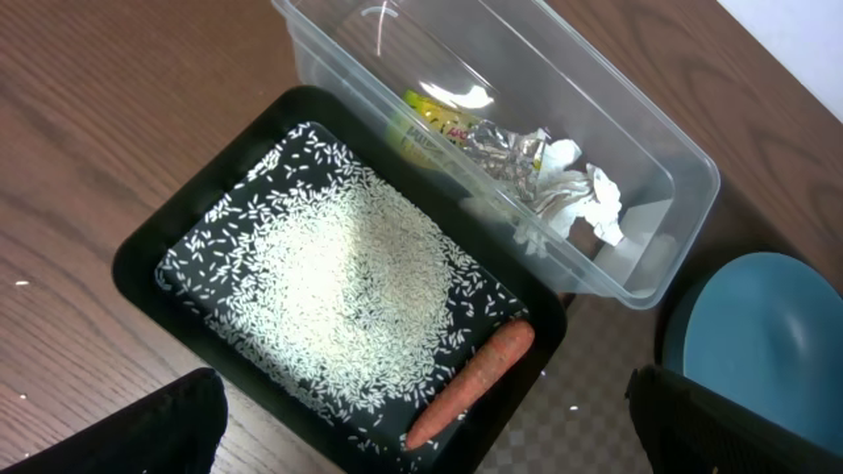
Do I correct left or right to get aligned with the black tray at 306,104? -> Left
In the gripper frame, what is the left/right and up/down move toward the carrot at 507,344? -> 2.5 inches to the right, then 5.6 inches down
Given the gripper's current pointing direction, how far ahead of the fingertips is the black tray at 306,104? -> 10.3 inches
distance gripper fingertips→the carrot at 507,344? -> 9.5 inches
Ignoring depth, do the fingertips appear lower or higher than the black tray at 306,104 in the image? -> Lower
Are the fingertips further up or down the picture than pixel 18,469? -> Up
